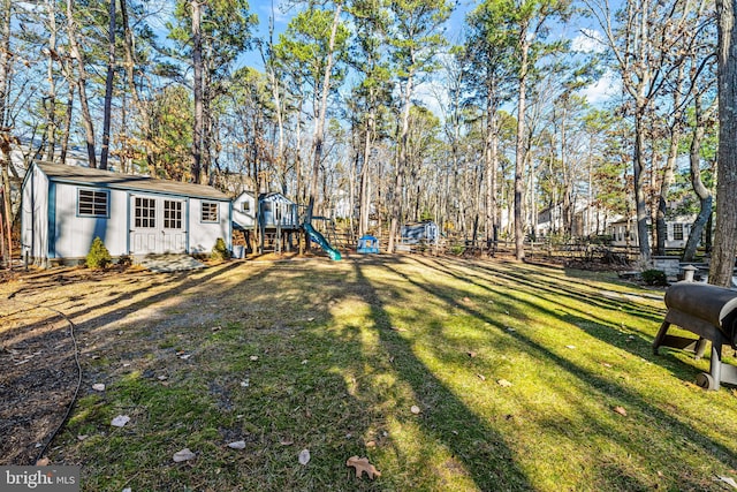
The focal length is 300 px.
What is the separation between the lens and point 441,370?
11.4ft

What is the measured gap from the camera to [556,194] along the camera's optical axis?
4353cm

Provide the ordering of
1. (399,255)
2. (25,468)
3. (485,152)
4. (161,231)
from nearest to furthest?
(25,468) → (161,231) → (399,255) → (485,152)

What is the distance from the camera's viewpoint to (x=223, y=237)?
47.6ft

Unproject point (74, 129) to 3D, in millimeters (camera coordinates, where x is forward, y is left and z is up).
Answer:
(21562, 20950, 8281)

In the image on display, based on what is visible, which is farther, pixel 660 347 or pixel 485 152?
pixel 485 152

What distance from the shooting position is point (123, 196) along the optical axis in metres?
11.1

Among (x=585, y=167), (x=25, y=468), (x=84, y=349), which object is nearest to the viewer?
(x=25, y=468)

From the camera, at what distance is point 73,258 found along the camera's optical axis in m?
10.0

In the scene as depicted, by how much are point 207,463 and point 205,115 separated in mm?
24250

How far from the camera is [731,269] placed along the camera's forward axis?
14.8ft

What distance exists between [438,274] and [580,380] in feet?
24.8

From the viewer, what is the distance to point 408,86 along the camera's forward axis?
63.9ft

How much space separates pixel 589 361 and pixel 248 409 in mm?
4013

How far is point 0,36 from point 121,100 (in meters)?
9.18

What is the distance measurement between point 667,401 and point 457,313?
314 cm

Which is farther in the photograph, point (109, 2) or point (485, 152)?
point (485, 152)

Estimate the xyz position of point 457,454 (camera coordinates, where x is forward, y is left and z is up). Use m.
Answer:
(2.17, -0.64, -1.49)

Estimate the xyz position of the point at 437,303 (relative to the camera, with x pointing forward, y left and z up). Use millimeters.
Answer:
(6609, -1495, -1257)

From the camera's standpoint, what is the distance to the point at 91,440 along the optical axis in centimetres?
223

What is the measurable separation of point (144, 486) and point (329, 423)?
1.24m

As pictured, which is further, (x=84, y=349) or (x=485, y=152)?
(x=485, y=152)

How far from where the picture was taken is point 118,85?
65.0 ft
